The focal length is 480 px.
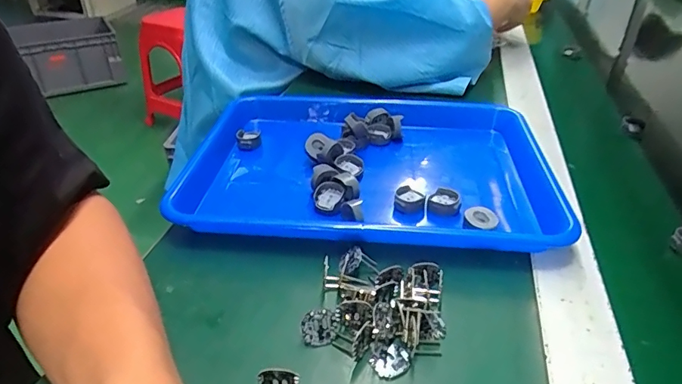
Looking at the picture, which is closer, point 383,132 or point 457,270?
point 457,270

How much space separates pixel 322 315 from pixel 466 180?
1.040ft

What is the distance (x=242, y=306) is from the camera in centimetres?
33.3

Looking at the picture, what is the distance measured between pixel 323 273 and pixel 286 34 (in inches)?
16.38

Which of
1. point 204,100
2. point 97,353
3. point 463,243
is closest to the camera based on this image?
point 97,353

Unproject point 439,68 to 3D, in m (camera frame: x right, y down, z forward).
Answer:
(0.131, -0.165, 0.642)

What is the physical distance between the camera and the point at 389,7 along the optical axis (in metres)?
0.613

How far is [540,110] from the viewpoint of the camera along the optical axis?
24.74 inches

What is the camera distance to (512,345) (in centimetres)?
31.2

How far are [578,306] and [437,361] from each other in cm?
11.5

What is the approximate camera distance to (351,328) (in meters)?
0.315

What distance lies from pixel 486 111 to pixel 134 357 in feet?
1.494

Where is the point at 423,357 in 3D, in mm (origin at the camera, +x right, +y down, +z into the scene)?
(52, 104, 303)

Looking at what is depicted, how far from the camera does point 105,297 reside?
0.808 feet

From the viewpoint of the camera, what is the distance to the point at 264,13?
66.3cm

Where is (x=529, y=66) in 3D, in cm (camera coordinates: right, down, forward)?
(31.6, -21.1, 80.7)

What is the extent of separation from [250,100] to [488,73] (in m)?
0.375

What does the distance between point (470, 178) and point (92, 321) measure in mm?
436

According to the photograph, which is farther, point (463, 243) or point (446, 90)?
point (446, 90)

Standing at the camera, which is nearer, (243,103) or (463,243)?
(463,243)

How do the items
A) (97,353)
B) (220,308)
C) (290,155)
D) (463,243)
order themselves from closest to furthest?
(97,353), (220,308), (463,243), (290,155)

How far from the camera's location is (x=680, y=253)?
1.333 ft

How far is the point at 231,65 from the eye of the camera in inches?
28.30
